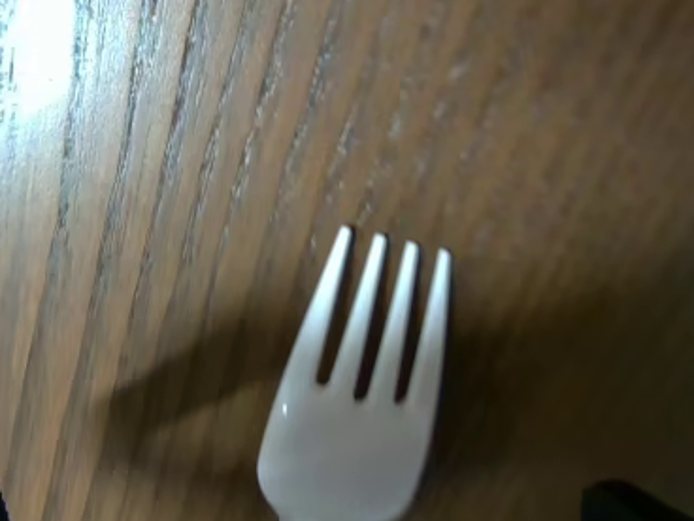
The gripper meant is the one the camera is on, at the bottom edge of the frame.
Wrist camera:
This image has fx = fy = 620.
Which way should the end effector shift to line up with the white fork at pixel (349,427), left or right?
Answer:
right
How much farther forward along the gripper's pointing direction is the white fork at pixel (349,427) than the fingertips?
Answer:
approximately 1.2 cm
